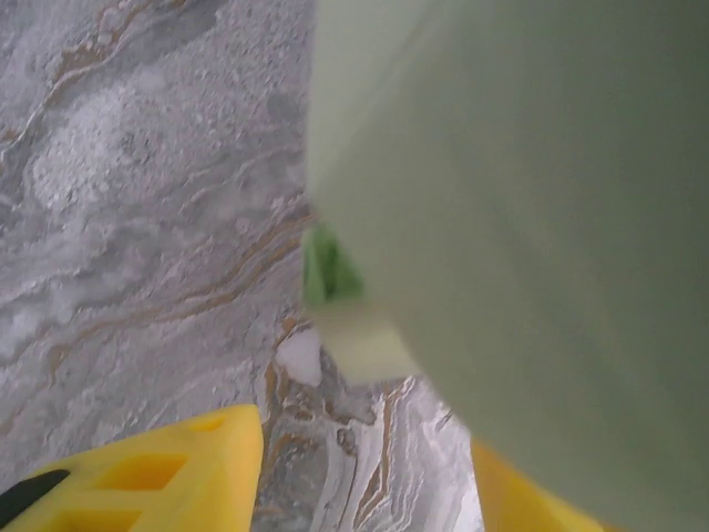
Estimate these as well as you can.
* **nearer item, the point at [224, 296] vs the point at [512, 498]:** the point at [512, 498]
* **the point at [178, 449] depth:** 71 millimeters
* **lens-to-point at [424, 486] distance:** 149 millimeters
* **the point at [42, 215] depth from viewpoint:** 168 millimeters
